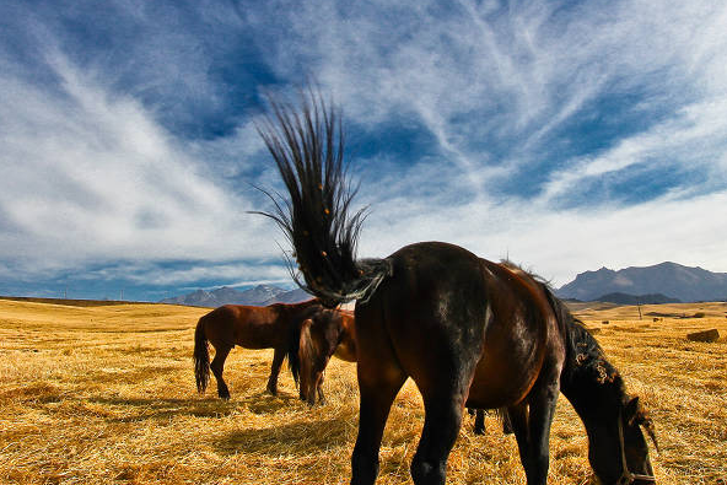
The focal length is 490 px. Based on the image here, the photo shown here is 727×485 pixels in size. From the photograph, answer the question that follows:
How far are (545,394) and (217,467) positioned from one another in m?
4.08

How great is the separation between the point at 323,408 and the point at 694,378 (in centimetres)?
976

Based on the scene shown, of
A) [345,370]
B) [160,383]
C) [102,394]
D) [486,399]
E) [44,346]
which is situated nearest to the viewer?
[486,399]

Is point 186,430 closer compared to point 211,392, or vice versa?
point 186,430

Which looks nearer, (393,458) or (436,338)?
(436,338)

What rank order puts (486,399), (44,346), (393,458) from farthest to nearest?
(44,346), (393,458), (486,399)

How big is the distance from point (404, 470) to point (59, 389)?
9.11 m

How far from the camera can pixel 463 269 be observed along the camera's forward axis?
379cm

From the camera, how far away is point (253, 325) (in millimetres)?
13577

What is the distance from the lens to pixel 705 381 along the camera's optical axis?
11849 millimetres

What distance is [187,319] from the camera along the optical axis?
78527 mm

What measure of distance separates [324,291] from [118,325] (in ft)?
235

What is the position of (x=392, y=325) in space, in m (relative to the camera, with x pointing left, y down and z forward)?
(-0.24, 0.62, 3.67)

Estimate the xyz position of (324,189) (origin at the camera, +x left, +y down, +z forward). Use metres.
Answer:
(0.26, -0.39, 3.61)

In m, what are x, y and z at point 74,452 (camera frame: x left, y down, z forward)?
(3.68, 2.70, 6.90)

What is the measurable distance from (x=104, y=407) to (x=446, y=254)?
8827 mm

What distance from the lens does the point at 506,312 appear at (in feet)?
13.0

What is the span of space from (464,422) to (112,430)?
558cm

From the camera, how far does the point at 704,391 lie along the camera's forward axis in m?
10.6

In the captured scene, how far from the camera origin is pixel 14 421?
8.67 meters

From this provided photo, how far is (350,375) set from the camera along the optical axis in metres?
15.8

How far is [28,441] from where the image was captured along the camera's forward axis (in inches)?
294

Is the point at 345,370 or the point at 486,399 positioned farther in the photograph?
the point at 345,370
